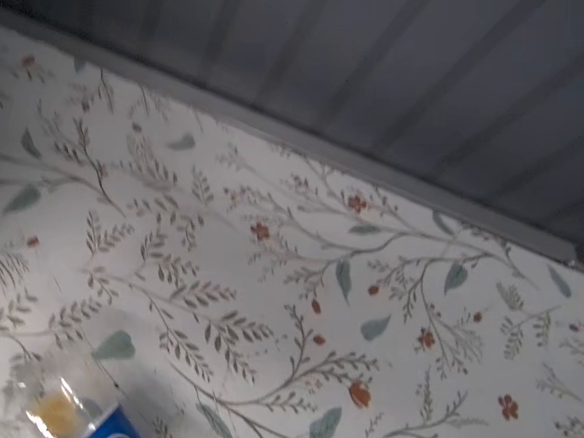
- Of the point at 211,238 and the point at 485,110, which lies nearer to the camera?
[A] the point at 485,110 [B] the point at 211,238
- B
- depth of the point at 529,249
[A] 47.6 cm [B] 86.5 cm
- A
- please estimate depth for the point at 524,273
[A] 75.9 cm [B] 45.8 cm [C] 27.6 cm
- B
